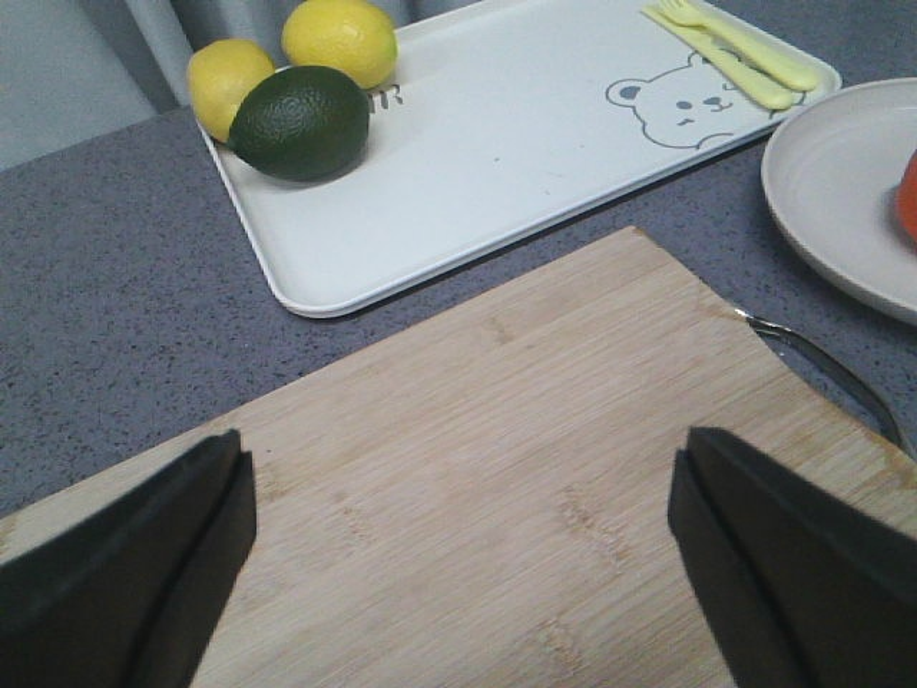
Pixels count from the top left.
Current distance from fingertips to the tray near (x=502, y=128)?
My estimate: 38.2 cm.
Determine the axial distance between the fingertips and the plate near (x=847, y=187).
Approx. 28.9 cm.
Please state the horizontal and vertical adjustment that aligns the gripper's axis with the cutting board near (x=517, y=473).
It's 2.6 cm right and 8.5 cm down.
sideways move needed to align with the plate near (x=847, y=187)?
My estimate is 21.6 cm right.
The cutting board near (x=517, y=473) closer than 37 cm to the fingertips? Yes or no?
Yes.
